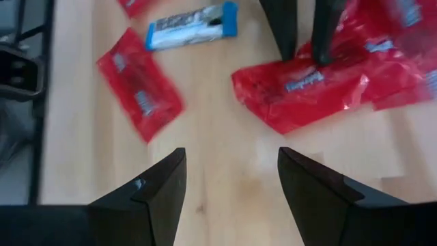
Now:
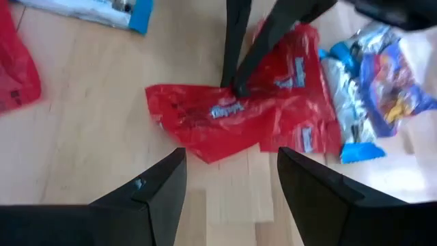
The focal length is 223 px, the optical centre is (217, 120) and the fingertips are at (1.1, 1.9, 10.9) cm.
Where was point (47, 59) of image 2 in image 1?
[179, 81]
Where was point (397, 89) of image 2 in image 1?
out of view
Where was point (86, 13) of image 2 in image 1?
[192, 38]
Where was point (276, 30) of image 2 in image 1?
out of view
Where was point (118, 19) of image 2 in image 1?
[214, 32]
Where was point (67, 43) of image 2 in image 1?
[187, 65]
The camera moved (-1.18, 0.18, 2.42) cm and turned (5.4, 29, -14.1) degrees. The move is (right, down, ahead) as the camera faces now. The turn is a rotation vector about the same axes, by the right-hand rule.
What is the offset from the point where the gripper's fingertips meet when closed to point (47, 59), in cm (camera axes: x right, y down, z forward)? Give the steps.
In image 1: (179, 81)
Lens distortion: small
With the camera's turn undone = (179, 81) rotated by (-5.4, -29, 14.1) degrees = (54, 70)
Shift in y = 70 - 59 = 11 px
Pixels from centre = 70 - 120 = -50 px
Depth = (focal length * move down - pixels from centre * move ahead) / shift = (223 * 0.18 - (-50) * 2.42) / 11 = (40.14 - (-121)) / 11 = 161.14 / 11 = 14.6 cm
Right of the camera ≈ -11.3 cm
Down from the camera ≈ -4.0 cm
Offset = (right, down, depth) - fingertips = (-11.3, -4.0, 14.6) - (1.1, 1.9, 10.9) = (-12.4, -5.9, 3.7) cm
Between the fingers? no
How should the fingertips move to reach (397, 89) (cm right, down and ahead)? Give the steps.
In image 1: out of view, so can't triangulate
Estimated depth ≈ 18.9 cm
Right of the camera ≈ 15.5 cm
Down from the camera ≈ -2.6 cm
Offset = (right, down, depth) - fingertips = (15.5, -2.6, 18.9) - (1.1, 1.9, 10.9) = (14.4, -4.5, 8.0) cm
Between the fingers? no
